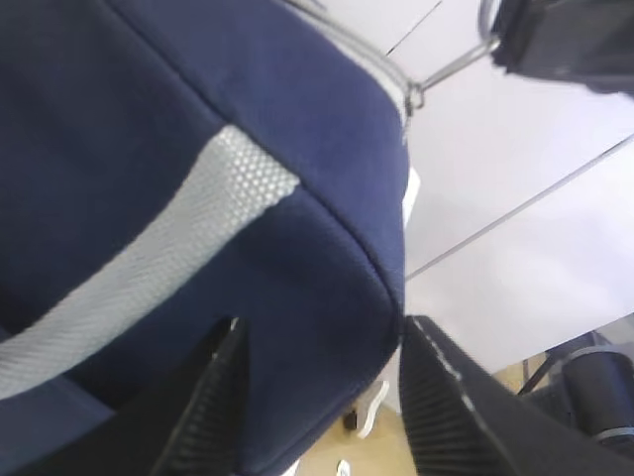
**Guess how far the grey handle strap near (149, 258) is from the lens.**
Maybe 0.121 m.

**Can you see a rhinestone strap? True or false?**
False.

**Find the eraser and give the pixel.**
I can't spot any eraser.

